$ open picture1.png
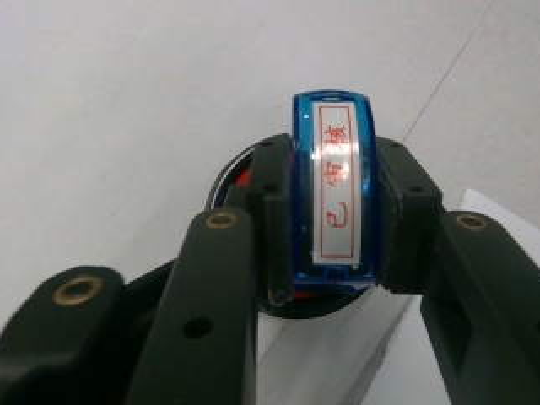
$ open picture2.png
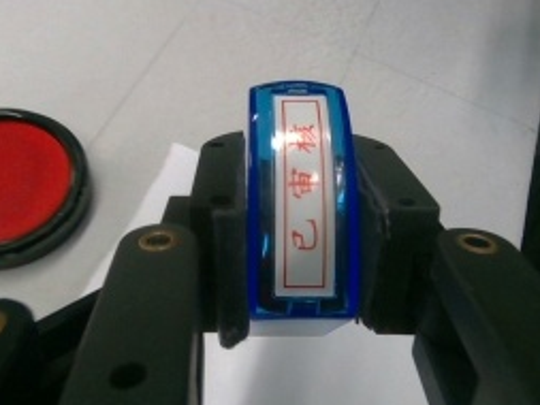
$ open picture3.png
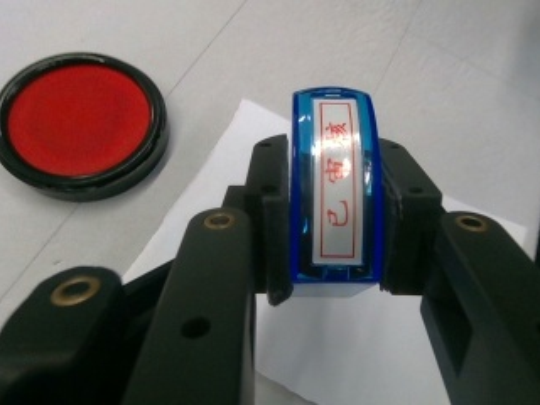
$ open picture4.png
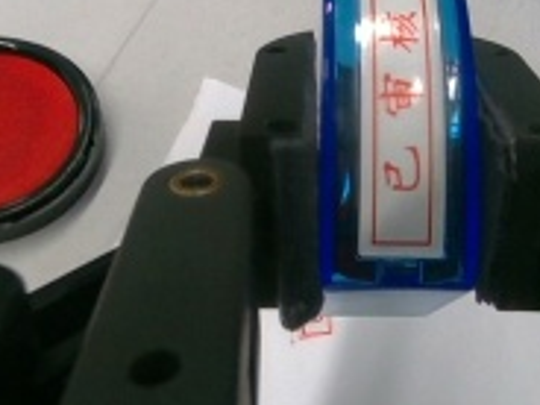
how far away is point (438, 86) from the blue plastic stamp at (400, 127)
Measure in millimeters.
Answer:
around 9 millimetres
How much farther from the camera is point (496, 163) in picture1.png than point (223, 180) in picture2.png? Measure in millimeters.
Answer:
53 millimetres
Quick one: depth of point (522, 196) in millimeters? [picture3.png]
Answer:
around 183 millimetres
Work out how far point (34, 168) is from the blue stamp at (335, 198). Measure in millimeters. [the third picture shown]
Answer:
around 124 millimetres
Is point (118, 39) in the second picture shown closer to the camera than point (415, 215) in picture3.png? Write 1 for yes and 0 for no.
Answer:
0
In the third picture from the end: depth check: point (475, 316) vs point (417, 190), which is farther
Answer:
point (417, 190)
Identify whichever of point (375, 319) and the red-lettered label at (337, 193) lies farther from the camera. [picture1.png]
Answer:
point (375, 319)
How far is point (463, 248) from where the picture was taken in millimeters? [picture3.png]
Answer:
around 69 millimetres
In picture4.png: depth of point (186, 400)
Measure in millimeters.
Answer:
around 53 millimetres
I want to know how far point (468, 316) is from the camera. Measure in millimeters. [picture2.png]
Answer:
around 67 millimetres
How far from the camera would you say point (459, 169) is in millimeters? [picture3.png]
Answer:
around 185 millimetres
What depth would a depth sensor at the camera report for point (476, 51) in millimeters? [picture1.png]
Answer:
around 164 millimetres
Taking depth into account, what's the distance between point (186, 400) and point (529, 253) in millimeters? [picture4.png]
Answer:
around 57 millimetres
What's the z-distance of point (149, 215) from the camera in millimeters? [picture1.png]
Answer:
around 147 millimetres
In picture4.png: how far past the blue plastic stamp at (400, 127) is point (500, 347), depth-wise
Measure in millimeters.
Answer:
around 102 millimetres
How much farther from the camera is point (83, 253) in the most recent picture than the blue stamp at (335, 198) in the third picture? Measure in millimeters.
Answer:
108 millimetres
